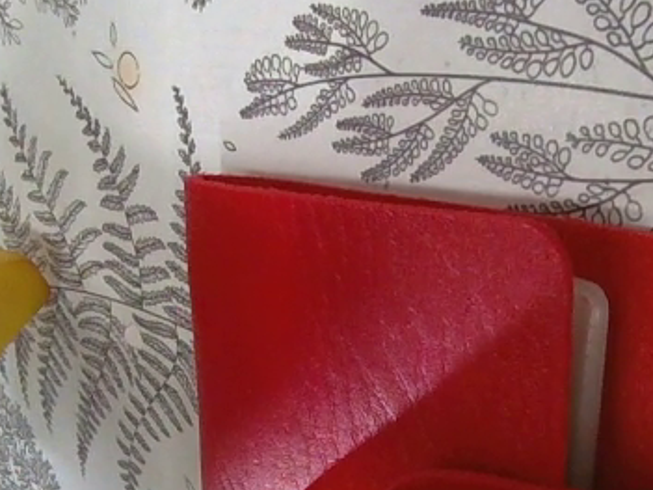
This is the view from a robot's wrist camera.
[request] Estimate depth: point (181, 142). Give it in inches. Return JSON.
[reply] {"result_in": 5.7}
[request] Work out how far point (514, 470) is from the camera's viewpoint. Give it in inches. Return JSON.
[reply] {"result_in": 3.4}
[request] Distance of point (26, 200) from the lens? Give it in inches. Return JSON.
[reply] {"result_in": 7.5}
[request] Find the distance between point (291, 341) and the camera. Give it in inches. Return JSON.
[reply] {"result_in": 4.4}
